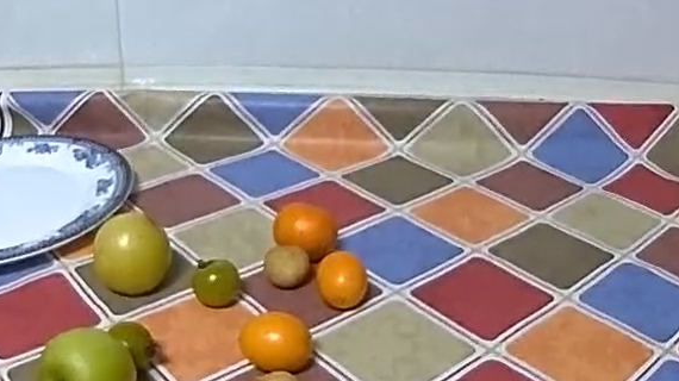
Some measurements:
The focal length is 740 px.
- Should a person facing the camera turn right to look at the yellow-green apple @ <130, 253>?
a. no
b. yes
- b
- In a top-to-bottom list of what's in the photo, would the yellow-green apple @ <130, 253> be placed ahead of the green apple @ <88, 378>?
a. no
b. yes
- b
- If you read the image row by row starting at the top edge, which of the green apple @ <88, 378> or the yellow-green apple @ <130, 253> comes up first?
a. the green apple
b. the yellow-green apple
- b
